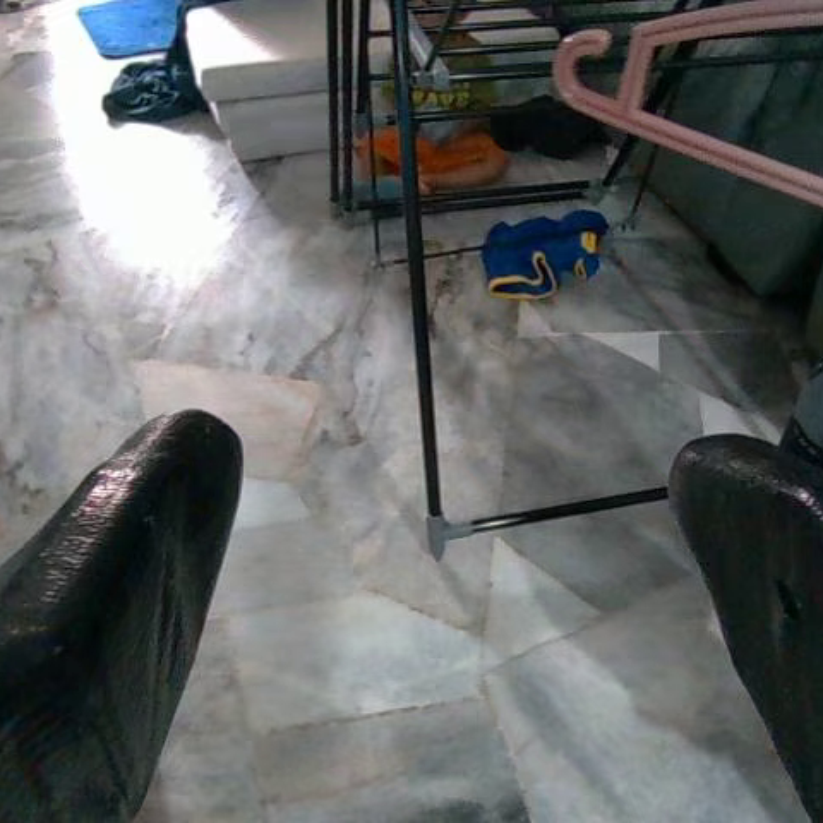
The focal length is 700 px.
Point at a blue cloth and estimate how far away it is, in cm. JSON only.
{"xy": [528, 256], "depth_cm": 128.2}
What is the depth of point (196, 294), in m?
1.252
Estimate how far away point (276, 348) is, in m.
1.164
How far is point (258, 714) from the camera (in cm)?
77.8
